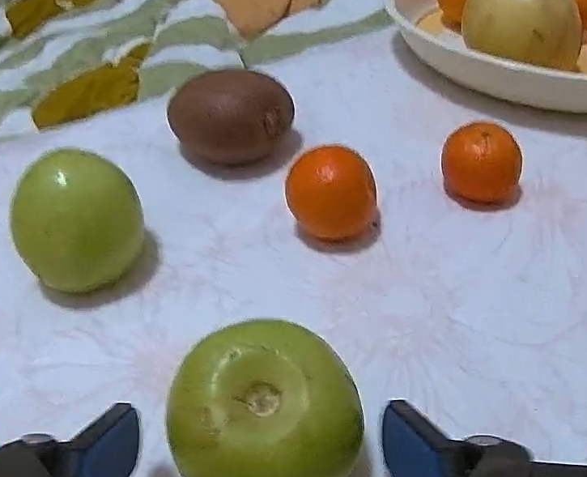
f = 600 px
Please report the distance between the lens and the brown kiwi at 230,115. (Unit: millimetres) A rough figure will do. 264 millimeters
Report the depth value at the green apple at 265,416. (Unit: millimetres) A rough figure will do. 137 millimeters
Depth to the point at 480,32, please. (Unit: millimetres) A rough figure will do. 308 millimeters
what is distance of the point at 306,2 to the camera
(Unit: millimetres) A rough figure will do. 921 millimeters
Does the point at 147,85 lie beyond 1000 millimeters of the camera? nope
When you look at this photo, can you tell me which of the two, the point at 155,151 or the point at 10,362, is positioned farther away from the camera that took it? the point at 155,151
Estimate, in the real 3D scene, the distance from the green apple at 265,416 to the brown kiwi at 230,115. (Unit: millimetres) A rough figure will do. 160 millimeters
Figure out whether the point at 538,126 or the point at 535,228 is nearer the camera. the point at 535,228
